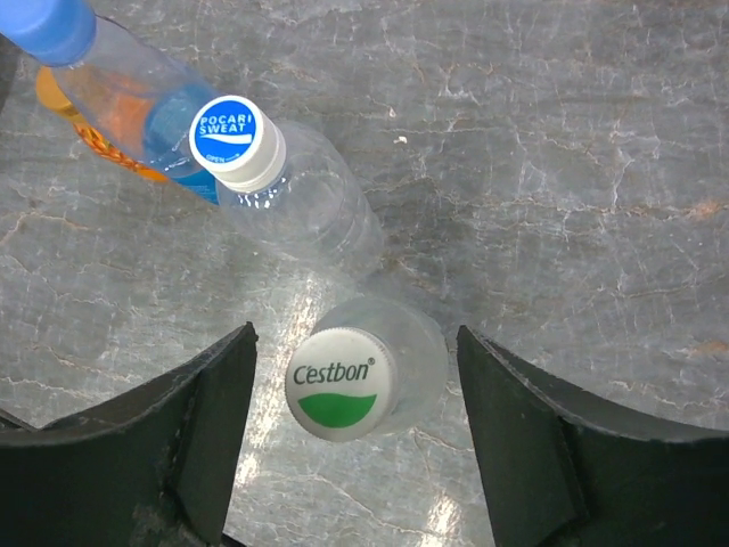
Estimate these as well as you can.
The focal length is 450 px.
(1) Relative to the gripper, which way, left or right in the camera view, is the orange bottle at (49, 94)'s sideways misalignment?
Solution: left
(2) In a 180-degree rotated copy of this photo, is the gripper to the left of the blue cap at (54, 31)?
Solution: yes
(3) If the blue cap at (54, 31) were picked up and set down right beside the orange bottle at (49, 94), would it have moved mostly toward the camera or away from the camera?
Solution: away from the camera
(4) Would the orange bottle at (49, 94) need a longer hook than the blue cap at (54, 31) to pull it in to the camera?
Solution: yes
